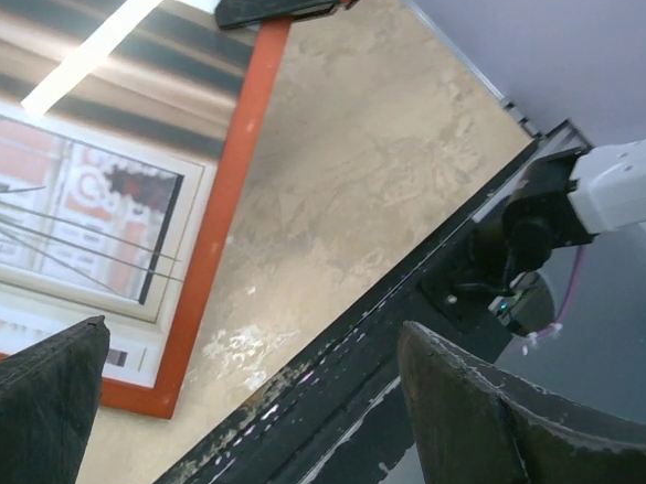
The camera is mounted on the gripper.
Prompt: How far off is the surface at 433,408 from the surface at 190,55? Write numbers in words.
Response: Thirty centimetres

Prompt: How far off is the surface at 52,284 from the surface at 627,355? Write numbers in words.
Response: Sixty-one centimetres

Prompt: How far off is the surface at 266,282 from the surface at 69,29? Write numbers in words.
Response: Twenty-six centimetres

Prompt: i need the depth for the surface at 52,284
Write numbers in words.
Response: Thirty-two centimetres

Prompt: In terms of distance from the camera, does the surface at 497,139 exceed the surface at 69,29? Reply YES or NO.
Response: YES

